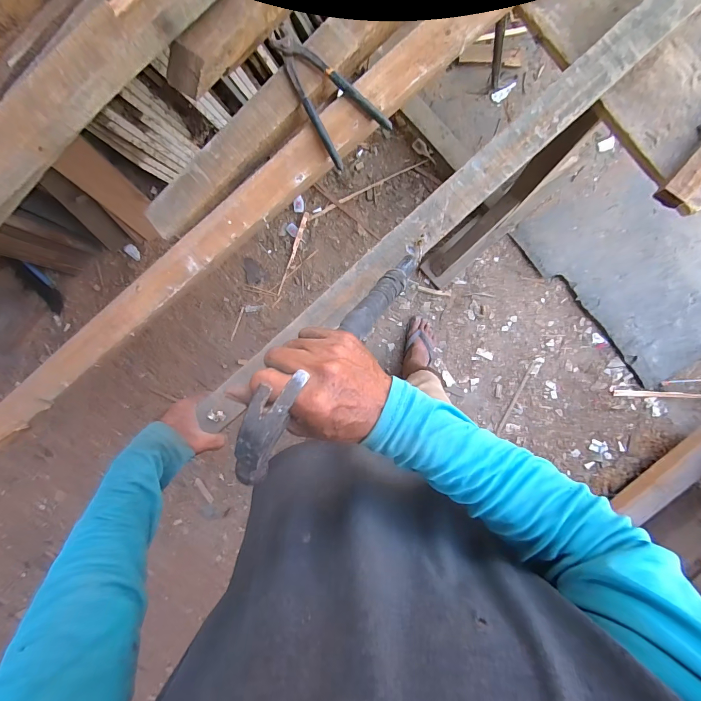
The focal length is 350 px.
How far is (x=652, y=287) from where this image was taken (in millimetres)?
1182

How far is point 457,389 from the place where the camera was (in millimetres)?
1264

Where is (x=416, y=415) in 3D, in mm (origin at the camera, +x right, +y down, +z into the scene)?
(55, 54, 293)

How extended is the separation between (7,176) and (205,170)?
9.57 inches

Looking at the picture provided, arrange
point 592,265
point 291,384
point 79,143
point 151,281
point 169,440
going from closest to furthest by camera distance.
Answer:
point 291,384, point 169,440, point 151,281, point 79,143, point 592,265

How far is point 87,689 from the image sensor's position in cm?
27.8

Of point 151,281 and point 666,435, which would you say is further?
point 666,435

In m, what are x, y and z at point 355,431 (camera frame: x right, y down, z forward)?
(0.004, 0.064, 0.278)

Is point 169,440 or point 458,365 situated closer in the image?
point 169,440

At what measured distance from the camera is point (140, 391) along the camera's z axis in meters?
1.32

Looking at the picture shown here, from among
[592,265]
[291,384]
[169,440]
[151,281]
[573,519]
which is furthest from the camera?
[592,265]

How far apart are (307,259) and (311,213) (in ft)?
0.55

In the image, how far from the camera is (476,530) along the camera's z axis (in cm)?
35.0

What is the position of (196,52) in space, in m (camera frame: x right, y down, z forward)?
(-0.218, -0.422, 0.499)

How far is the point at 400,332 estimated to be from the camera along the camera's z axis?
1263 mm

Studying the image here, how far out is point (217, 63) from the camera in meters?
0.52

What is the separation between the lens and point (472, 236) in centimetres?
106.9

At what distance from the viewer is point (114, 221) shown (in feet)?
3.87

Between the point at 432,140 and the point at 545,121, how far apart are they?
0.78m

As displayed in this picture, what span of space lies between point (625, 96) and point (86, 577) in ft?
2.94

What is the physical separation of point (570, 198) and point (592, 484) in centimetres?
99.2

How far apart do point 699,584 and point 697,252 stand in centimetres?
103.5

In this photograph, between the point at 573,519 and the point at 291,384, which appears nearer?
the point at 291,384
